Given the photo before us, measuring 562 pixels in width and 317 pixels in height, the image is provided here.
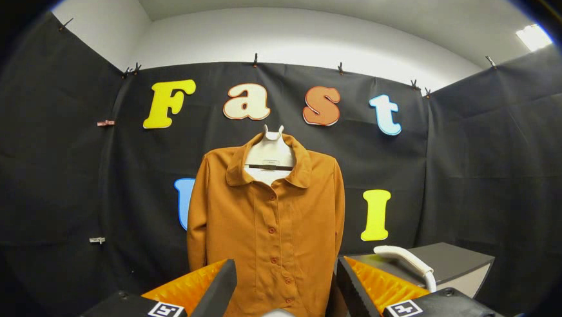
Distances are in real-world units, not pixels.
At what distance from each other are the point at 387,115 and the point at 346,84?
311 millimetres

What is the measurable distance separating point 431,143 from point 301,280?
3.960 ft

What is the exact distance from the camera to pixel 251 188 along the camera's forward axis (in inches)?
21.21

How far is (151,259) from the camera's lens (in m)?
0.785

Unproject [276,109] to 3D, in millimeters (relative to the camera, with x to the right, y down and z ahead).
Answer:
(-22, -287, 1052)

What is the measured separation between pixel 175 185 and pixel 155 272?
53.8cm

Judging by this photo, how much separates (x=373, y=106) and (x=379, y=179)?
1.583ft

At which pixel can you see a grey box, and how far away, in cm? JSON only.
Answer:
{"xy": [451, 260], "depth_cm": 41.3}

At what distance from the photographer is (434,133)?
43.16 inches

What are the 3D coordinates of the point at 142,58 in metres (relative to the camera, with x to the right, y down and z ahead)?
(-1.079, -0.918, 1.199)

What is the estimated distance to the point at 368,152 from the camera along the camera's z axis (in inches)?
41.86

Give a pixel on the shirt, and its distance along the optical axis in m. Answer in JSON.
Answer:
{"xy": [267, 228], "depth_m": 0.508}

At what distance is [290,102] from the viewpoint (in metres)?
1.071

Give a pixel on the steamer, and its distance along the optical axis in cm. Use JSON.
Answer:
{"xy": [408, 258], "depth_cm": 45.6}

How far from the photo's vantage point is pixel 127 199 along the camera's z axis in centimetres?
82.9

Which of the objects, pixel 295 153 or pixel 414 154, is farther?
pixel 414 154

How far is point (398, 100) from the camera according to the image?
1.146 metres

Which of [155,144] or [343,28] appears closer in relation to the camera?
[155,144]

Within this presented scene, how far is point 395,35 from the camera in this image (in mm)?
1674
